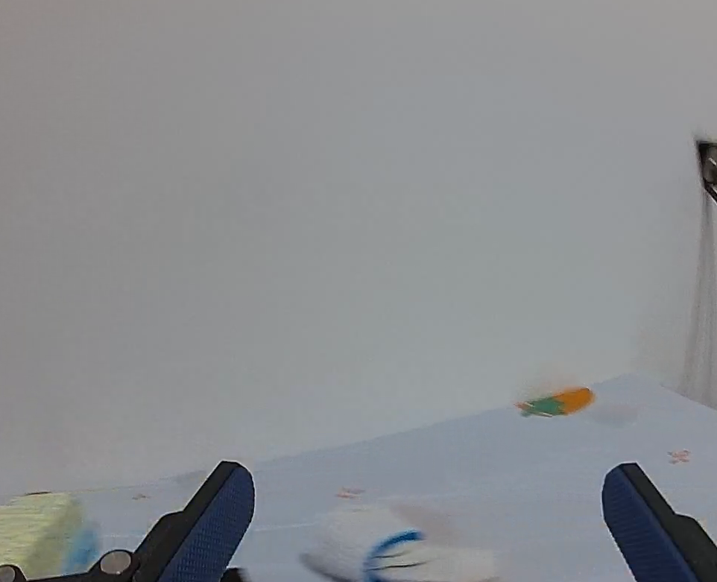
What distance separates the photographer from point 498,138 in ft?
1.521

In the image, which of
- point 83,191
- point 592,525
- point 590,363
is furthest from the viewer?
point 590,363

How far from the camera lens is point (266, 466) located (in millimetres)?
406

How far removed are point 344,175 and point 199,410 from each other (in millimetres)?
283

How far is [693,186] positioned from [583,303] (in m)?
0.256

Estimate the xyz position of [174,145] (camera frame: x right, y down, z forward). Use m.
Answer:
(-0.190, -0.149, 0.427)

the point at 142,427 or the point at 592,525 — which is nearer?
the point at 592,525

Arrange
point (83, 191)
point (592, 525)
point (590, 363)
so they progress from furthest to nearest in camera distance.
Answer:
point (590, 363) → point (83, 191) → point (592, 525)

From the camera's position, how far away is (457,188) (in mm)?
464

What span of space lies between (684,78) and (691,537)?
2.244 ft

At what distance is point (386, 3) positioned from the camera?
0.431 meters

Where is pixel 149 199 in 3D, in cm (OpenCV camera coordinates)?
(-21.5, -9.6, 42.9)

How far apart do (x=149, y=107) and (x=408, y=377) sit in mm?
400

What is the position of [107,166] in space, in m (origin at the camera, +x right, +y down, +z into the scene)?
(-0.267, -0.135, 0.420)

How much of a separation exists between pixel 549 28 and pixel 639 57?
0.472ft

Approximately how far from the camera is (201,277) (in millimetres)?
443

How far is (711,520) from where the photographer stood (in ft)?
0.630

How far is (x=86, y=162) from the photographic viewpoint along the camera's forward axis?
16.39 inches

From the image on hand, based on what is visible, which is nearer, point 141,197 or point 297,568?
point 297,568

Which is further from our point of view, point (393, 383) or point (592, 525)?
point (393, 383)

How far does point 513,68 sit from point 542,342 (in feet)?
1.050

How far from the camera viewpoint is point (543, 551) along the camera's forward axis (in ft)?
0.719

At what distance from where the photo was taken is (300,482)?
0.365 m
